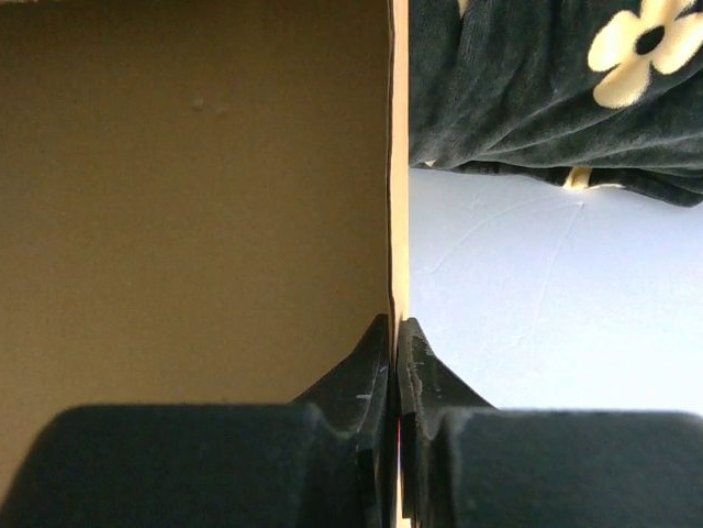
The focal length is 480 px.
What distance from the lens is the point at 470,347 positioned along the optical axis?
569 millimetres

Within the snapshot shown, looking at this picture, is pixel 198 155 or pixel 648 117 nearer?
pixel 198 155

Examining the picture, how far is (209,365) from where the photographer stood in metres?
0.184

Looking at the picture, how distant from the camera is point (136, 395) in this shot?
0.187 metres

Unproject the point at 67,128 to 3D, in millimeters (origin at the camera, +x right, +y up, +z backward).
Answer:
(-109, 52, -193)

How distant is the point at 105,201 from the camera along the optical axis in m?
0.191

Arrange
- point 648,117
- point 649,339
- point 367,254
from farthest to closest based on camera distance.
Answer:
point 649,339
point 648,117
point 367,254

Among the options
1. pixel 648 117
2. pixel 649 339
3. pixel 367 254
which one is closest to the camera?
pixel 367 254

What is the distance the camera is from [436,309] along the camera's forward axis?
1.917 ft

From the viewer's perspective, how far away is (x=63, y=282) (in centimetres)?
19.1

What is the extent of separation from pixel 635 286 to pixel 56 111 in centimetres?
56.7

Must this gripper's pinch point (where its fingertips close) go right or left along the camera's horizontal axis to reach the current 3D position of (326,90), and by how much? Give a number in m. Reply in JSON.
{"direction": "left", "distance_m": 0.022}

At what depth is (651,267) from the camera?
52.7cm

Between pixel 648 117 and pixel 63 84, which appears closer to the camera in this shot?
pixel 63 84

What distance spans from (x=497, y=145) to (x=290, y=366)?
0.360m

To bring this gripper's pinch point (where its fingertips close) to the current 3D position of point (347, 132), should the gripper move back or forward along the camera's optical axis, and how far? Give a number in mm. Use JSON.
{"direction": "forward", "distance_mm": 35}

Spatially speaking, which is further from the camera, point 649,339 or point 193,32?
point 649,339

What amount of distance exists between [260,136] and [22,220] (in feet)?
0.319

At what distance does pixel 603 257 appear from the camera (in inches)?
21.33

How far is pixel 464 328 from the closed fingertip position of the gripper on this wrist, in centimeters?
44.7

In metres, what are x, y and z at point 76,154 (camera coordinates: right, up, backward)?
(-0.105, 0.042, -0.192)

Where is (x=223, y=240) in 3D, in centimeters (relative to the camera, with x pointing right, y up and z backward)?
(-4.8, 0.9, -18.6)

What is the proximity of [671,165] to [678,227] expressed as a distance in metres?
0.094

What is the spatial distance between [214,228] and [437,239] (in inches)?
17.23

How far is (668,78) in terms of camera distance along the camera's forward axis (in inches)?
14.53

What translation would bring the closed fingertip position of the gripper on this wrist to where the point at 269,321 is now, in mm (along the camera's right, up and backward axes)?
(-44, -2, -34)

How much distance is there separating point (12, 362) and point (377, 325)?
151 mm
